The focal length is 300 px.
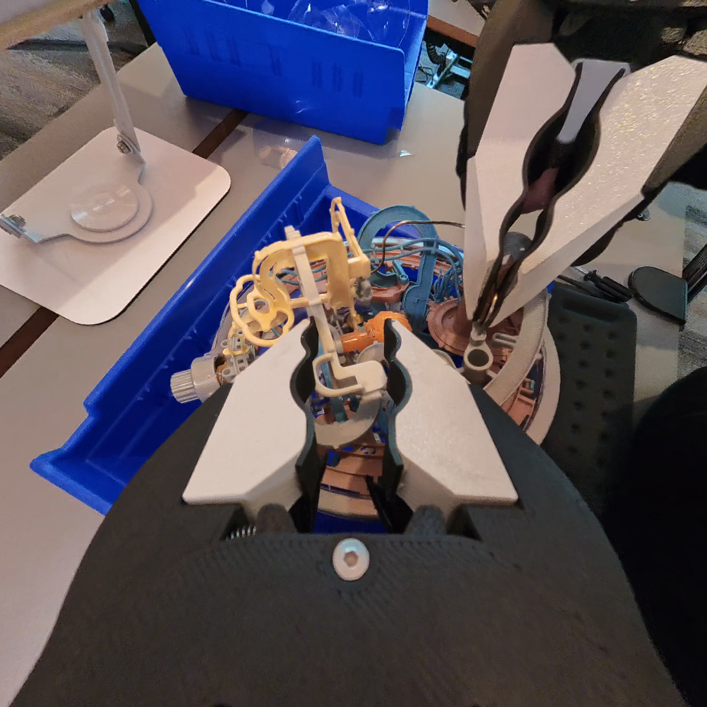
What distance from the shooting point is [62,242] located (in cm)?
29.3

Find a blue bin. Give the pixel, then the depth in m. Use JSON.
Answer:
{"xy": [153, 401], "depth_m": 0.195}

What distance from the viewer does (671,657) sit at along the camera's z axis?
172 mm

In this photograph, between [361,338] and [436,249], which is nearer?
[361,338]

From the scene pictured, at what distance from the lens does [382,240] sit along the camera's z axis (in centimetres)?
19.5

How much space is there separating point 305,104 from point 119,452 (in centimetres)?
41.0

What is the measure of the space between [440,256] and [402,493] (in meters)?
0.155

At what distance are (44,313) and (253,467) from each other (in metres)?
0.337

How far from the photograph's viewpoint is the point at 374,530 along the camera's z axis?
205 millimetres

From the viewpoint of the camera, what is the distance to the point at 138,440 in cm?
19.6

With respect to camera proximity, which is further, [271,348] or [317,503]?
[317,503]

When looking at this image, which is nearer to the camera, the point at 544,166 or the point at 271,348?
the point at 271,348

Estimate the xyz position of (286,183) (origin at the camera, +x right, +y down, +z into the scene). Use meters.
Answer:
(-0.052, -0.131, 0.228)

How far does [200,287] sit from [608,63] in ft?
0.727

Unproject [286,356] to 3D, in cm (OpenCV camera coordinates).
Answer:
(-2.4, 0.1, 10.6)

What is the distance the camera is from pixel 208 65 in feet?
1.114

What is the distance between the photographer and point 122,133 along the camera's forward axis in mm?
308

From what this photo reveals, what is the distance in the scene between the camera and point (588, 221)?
0.105 m

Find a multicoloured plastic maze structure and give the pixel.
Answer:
(325, 275)

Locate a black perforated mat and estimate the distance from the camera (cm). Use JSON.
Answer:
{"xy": [589, 363], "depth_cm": 28.5}
